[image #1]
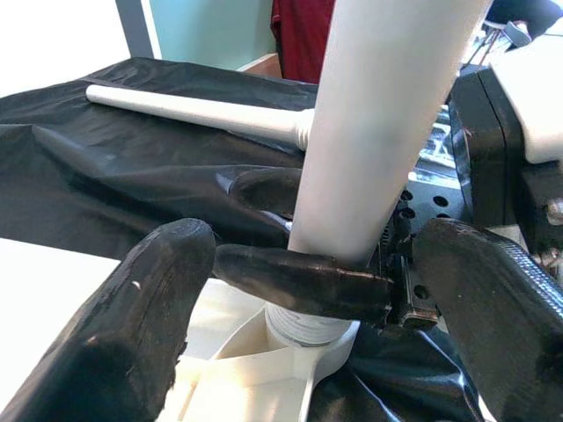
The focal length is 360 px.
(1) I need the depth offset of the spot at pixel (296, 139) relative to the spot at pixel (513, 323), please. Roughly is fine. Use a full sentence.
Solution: Depth-wise, the spot at pixel (296, 139) exceeds the spot at pixel (513, 323) by 33 centimetres.
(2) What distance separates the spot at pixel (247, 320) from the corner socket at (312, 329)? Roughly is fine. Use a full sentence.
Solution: The distance separating the spot at pixel (247, 320) and the corner socket at (312, 329) is roughly 4 centimetres.
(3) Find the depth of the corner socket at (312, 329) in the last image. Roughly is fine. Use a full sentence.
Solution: The camera is separated from the corner socket at (312, 329) in the last image by 19 centimetres.
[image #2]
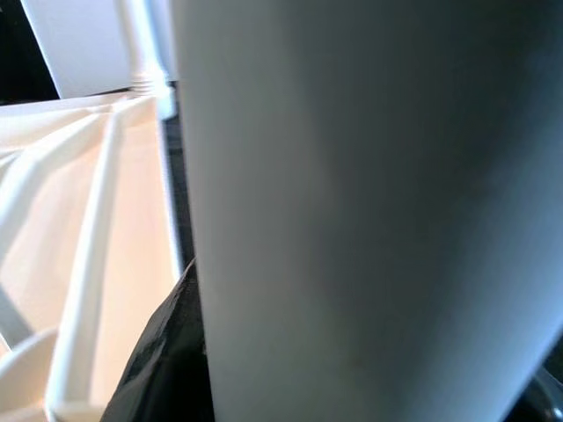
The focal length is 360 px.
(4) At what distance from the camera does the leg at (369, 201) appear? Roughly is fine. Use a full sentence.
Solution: Looking through the camera, the leg at (369, 201) is about 5 centimetres away.
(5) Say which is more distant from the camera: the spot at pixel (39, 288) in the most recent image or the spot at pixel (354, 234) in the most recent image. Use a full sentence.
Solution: Between the spot at pixel (39, 288) in the most recent image and the spot at pixel (354, 234) in the most recent image, the greater distance from the camera belongs to the spot at pixel (39, 288) in the most recent image.
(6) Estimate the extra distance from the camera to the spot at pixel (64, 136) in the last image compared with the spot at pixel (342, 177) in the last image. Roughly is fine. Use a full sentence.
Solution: Depth-wise, the spot at pixel (64, 136) in the last image exceeds the spot at pixel (342, 177) in the last image by 31 centimetres.
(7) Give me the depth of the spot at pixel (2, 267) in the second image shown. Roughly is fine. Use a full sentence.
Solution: From the look of it, the spot at pixel (2, 267) in the second image shown is 21 centimetres from the camera.
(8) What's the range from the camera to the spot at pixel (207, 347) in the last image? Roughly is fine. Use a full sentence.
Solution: The estimated depth of the spot at pixel (207, 347) in the last image from the camera is 6 centimetres.
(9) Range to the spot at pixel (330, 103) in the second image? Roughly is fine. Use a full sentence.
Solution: Seen from the camera, the spot at pixel (330, 103) in the second image lies at a depth of 4 centimetres.
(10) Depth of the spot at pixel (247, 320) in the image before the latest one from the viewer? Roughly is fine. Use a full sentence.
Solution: The camera sees the spot at pixel (247, 320) in the image before the latest one at a depth of 21 centimetres.
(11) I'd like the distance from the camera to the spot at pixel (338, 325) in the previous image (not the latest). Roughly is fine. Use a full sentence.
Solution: The camera is separated from the spot at pixel (338, 325) in the previous image (not the latest) by 19 centimetres.
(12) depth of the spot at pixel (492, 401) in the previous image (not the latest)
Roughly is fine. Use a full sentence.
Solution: The scene depth at the spot at pixel (492, 401) in the previous image (not the latest) is 7 centimetres.
